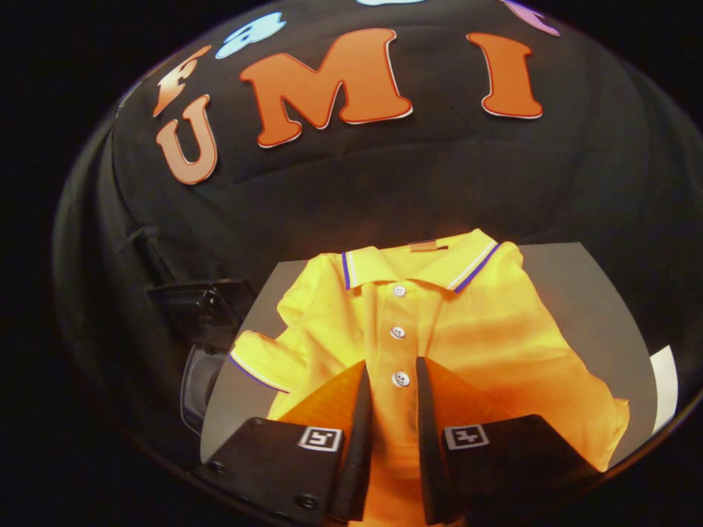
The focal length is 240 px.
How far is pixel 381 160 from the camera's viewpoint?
51.5 cm

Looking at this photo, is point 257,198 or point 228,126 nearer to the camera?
point 228,126

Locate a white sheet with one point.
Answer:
(663,388)

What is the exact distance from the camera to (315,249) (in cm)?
76.9

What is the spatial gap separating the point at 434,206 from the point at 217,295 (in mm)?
544

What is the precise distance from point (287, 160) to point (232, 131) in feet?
0.691

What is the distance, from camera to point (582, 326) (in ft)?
0.458

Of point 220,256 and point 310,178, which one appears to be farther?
point 220,256

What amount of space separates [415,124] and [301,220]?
0.435 m

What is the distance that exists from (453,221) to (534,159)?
29.8 cm

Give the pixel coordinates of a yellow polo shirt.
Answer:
[478,329]

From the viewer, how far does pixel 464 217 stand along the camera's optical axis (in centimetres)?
57.6

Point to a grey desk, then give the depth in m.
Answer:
[581,293], 0.165 m

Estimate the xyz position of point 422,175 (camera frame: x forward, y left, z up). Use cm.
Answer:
(52.0, -16.1, 24.4)

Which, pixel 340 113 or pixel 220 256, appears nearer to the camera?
pixel 340 113

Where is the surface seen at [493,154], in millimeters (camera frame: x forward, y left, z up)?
(432, -312, 301)

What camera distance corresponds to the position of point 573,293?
0.554 feet

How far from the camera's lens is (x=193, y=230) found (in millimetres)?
834

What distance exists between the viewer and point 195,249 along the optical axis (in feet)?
3.042

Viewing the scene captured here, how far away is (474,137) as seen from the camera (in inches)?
16.38
